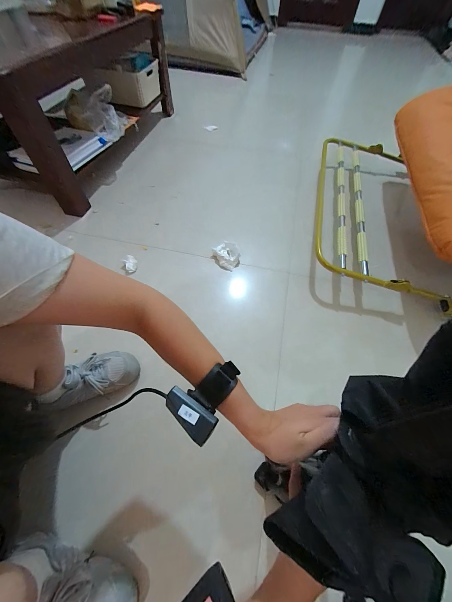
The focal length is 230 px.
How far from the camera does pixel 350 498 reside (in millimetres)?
197

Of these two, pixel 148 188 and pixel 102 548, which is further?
pixel 148 188

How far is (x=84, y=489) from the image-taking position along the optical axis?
452mm

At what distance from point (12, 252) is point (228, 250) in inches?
25.76

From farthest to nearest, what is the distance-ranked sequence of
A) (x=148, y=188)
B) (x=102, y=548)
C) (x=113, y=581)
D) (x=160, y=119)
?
(x=160, y=119) → (x=148, y=188) → (x=102, y=548) → (x=113, y=581)

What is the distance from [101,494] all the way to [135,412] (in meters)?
0.153

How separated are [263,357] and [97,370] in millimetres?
410

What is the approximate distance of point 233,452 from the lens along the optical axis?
507 millimetres

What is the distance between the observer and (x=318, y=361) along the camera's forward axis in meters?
0.617

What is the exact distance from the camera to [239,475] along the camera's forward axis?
49.0 centimetres

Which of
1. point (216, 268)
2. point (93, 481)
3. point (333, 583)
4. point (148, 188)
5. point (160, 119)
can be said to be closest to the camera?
point (333, 583)

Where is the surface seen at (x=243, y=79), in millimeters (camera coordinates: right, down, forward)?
(136, -1727, 1801)

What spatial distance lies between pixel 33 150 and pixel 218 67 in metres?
1.494

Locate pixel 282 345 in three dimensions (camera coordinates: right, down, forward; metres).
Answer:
(0.158, 0.124, 0.647)

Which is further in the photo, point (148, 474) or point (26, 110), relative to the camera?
point (26, 110)

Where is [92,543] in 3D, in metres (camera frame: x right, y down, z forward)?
(-0.237, 0.431, 0.410)

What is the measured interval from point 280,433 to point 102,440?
1.445ft

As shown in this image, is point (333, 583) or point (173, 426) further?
point (173, 426)

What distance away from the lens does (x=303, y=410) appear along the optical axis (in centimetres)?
29.7

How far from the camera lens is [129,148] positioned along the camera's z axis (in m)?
1.009

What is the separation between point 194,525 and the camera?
0.450 meters

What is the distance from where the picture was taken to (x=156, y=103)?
1263 millimetres

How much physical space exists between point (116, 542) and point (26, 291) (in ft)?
1.643
